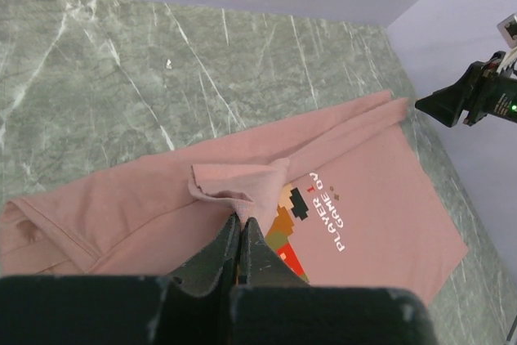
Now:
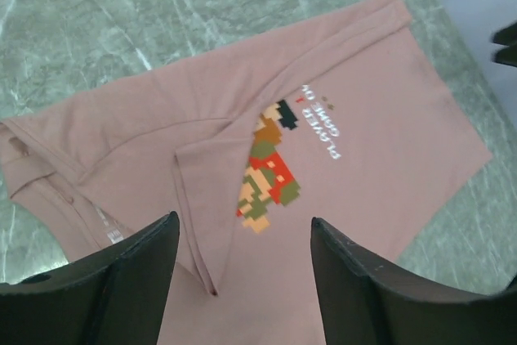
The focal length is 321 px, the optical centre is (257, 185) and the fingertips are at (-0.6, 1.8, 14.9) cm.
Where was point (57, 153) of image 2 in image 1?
[71, 235]
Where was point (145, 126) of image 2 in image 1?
[167, 206]
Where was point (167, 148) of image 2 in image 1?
[190, 230]
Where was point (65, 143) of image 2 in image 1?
[81, 224]
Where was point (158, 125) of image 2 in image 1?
[181, 204]
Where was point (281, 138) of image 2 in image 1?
[293, 228]
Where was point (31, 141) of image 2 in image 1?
[43, 222]
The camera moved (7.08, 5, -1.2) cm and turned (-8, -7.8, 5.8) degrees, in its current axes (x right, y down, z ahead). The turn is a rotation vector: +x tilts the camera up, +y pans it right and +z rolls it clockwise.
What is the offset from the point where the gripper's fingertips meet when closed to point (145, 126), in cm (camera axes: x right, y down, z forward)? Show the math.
Match in image 1: (167, 206)
Lens distortion: small
Corrected for the turn = (167, 206) rotated by (8, 7.8, -5.8) degrees = (213, 168)
Parallax in x = 213 - 145 = 68 px
Pixels from centre = 213 - 257 = -44 px
Depth = (focal length × move right - pixels from centre × move ahead) / parallax = (321 × 7.08 - (-44) × (-1.2)) / 68 = (2272.68 - 52.8) / 68 = 2219.88 / 68 = 32.6 cm
Right of the camera = (x - centre x) × depth / focal length = (145 - 257) × 32.6 / 321 = -11.4 cm
Down from the camera = (y - centre y) × depth / focal length = (126 - 185) × 32.6 / 321 = -6.0 cm
Offset = (right, down, depth) - fingertips = (-11.4, -6.0, 32.6) - (-0.6, 1.8, 14.9) = (-10.8, -7.8, 17.7) cm
Between the fingers? no
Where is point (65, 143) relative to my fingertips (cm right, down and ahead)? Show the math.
Match in image 1: (81, 224)
Lens distortion: small
Corrected for the turn = (81, 224) rotated by (8, 7.8, -5.8) degrees = (138, 192)
Parallax in x = 138 - 65 = 73 px
Pixels from centre = 138 - 257 = -119 px
Depth = (focal length × move right - pixels from centre × move ahead) / parallax = (321 × 7.08 - (-119) × (-1.2)) / 73 = (2272.68 - 142.8) / 73 = 2129.88 / 73 = 29.2 cm
Right of the camera = (x - centre x) × depth / focal length = (65 - 257) × 29.2 / 321 = -17.5 cm
Down from the camera = (y - centre y) × depth / focal length = (143 - 185) × 29.2 / 321 = -3.8 cm
Offset = (right, down, depth) - fingertips = (-17.5, -3.8, 29.2) - (-0.6, 1.8, 14.9) = (-16.9, -5.6, 14.3) cm
Between the fingers? no
